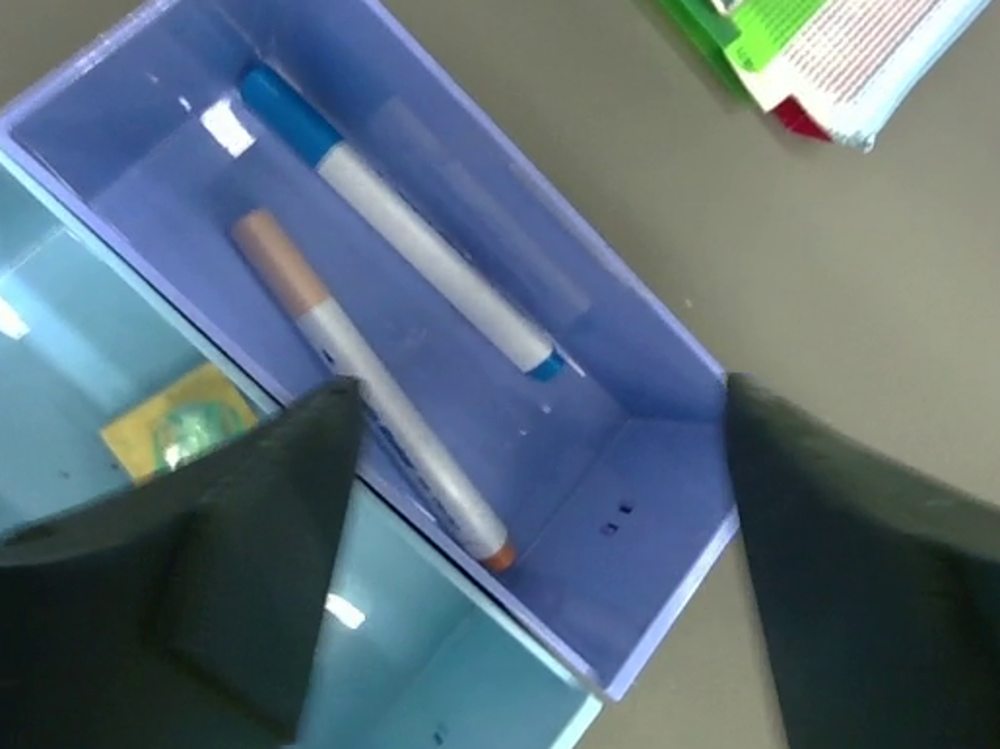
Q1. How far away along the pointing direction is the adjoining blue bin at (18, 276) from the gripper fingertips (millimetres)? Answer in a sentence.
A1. The approach-axis offset between the TCP and the adjoining blue bin at (18, 276) is 46 mm.

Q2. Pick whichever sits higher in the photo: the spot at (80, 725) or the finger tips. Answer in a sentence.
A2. In the photo, the finger tips appear higher than the spot at (80, 725).

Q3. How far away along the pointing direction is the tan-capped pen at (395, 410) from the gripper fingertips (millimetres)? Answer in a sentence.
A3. The approach-axis offset between the TCP and the tan-capped pen at (395, 410) is 33 mm.

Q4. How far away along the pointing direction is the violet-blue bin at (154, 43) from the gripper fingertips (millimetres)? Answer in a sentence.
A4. The approach-axis offset between the TCP and the violet-blue bin at (154, 43) is 57 mm.

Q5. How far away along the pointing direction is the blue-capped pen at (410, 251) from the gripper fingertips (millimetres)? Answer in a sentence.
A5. The approach-axis offset between the TCP and the blue-capped pen at (410, 251) is 73 mm.

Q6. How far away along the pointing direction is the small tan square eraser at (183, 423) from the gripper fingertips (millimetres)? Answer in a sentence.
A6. The approach-axis offset between the TCP and the small tan square eraser at (183, 423) is 12 mm.

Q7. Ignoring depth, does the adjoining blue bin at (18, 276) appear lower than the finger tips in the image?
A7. No.

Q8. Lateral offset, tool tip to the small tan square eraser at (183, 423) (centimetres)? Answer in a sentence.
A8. The lateral move that lines the hand up with the small tan square eraser at (183, 423) is 8.6 cm left.

